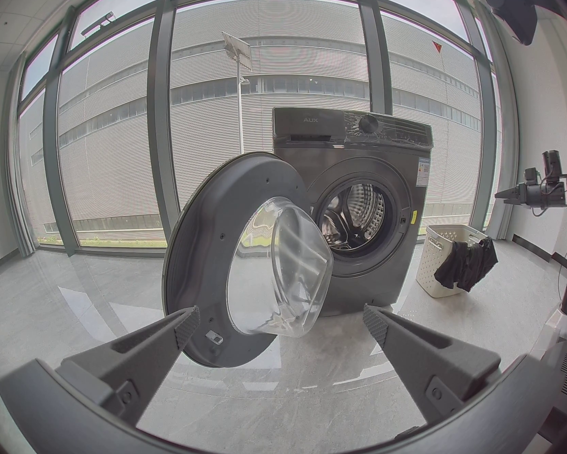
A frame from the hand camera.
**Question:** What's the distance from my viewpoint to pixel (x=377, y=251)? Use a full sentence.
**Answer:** Relative to the camera, pixel (x=377, y=251) sits at a depth of 65.8 cm.

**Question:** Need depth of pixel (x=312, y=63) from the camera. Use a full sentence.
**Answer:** The distance from the camera to pixel (x=312, y=63) comes out to 89.5 cm.

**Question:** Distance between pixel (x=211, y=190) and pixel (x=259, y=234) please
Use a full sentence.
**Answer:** A string stretched from pixel (x=211, y=190) to pixel (x=259, y=234) would measure 10.9 cm.

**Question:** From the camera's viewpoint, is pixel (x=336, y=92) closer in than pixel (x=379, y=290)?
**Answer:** No

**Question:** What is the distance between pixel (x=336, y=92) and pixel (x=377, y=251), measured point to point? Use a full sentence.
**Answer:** The distance separating pixel (x=336, y=92) and pixel (x=377, y=251) is roughly 104.8 cm.

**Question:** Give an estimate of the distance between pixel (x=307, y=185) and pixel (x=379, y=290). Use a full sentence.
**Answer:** The segment joining pixel (x=307, y=185) and pixel (x=379, y=290) has a length of 58.3 cm.

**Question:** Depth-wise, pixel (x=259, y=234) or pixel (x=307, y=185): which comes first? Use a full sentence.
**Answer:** In this photo, of pixel (x=259, y=234) and pixel (x=307, y=185), the one closer to the camera is pixel (x=259, y=234).

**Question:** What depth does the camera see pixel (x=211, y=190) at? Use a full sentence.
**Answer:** From the viewpoint of this photo, pixel (x=211, y=190) is 21.2 cm away.

